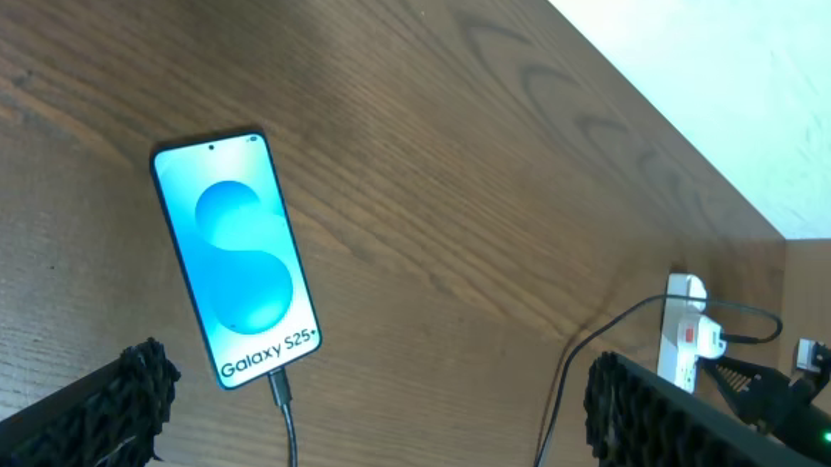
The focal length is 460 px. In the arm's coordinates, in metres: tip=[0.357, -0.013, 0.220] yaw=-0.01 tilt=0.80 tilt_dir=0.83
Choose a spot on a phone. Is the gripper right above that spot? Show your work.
Phone: at (215, 178)
Where the gripper would land: (163, 302)
Error right in the image ≈ 0.024 m
Error up in the image ≈ 0.078 m
Image right, in the arm's axes = (cos(yaw), sin(yaw)) = (cos(-0.01), sin(-0.01)) = (1.000, -0.010)
Image up, in the arm's axes = (-sin(yaw), cos(yaw)) = (0.010, 1.000)
Move = error right * image right + error up * image up = 0.024 * (1.000, -0.010) + 0.078 * (0.010, 1.000) = (0.025, 0.078) m
New position = tip + move = (0.357, -0.013) + (0.025, 0.078) = (0.382, 0.065) m
Length of the move = sqrt(0.025^2 + 0.078^2) = 0.082 m
Lined up (within 0.02 m)? 0.082 >= 0.02, so no
